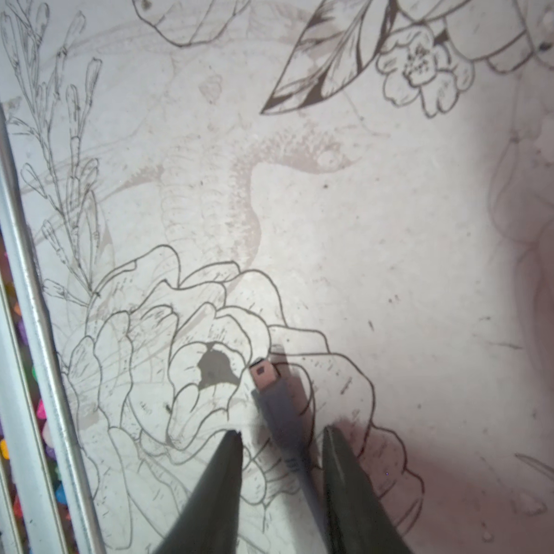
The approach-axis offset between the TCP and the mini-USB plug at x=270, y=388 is 0.01 metres.
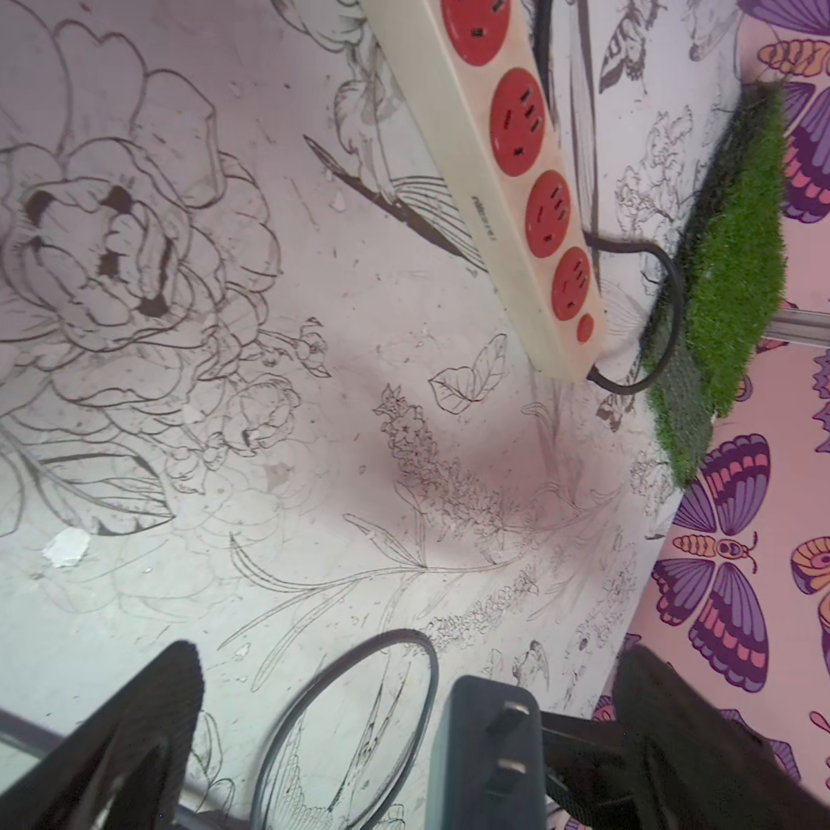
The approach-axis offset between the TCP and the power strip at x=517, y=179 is 0.16 metres.
